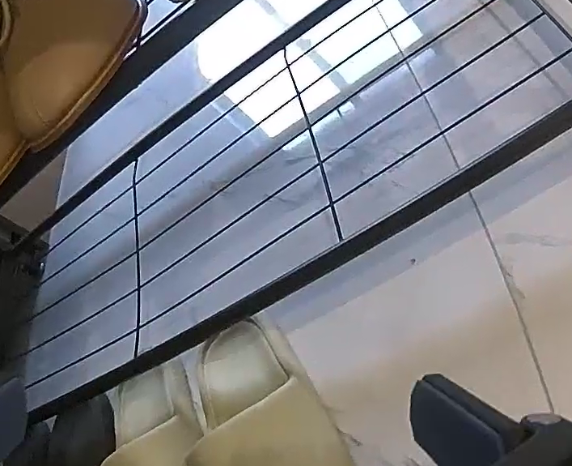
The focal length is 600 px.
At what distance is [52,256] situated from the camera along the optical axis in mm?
828

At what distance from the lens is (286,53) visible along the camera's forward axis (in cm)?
69.5

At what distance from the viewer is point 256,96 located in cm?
69.0

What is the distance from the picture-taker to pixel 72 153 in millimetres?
997

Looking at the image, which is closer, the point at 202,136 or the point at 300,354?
the point at 300,354

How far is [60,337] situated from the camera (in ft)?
2.287

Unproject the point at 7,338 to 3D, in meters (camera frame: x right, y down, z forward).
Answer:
(-0.365, 0.139, 0.728)

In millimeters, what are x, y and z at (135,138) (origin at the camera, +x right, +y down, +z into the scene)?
(-216, -137, 849)

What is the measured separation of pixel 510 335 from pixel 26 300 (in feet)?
2.183

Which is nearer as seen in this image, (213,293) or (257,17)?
(213,293)

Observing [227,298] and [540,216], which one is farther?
[227,298]

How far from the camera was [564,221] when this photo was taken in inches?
14.93

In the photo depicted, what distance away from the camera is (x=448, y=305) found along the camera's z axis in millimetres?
405

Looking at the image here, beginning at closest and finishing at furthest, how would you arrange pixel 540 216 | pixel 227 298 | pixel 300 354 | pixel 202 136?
1. pixel 540 216
2. pixel 300 354
3. pixel 227 298
4. pixel 202 136

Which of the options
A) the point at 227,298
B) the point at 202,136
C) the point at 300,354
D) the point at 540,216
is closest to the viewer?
the point at 540,216

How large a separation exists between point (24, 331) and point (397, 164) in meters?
0.552

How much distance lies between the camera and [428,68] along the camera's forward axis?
1.759ft

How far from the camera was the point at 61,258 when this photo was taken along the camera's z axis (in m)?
0.809

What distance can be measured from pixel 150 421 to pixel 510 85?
42.5 centimetres

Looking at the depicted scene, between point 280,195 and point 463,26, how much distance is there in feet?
0.791

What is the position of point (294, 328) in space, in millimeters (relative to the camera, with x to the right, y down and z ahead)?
(7, 77, 482)

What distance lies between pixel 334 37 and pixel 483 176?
31.7 cm

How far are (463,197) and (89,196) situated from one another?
50.9cm
